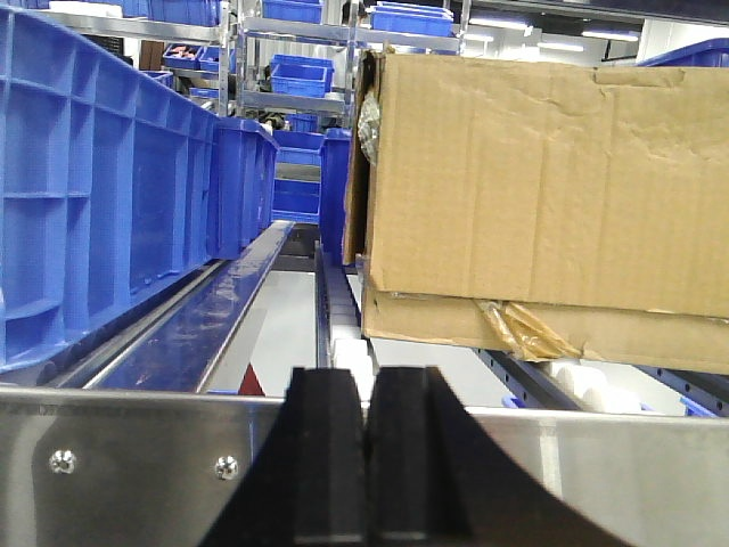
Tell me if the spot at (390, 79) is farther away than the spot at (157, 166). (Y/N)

N

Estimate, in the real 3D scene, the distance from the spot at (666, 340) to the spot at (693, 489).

15.9cm

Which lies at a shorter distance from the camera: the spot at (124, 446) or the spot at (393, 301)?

The spot at (124, 446)

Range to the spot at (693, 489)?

23.1cm

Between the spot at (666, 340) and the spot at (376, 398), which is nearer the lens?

The spot at (376, 398)

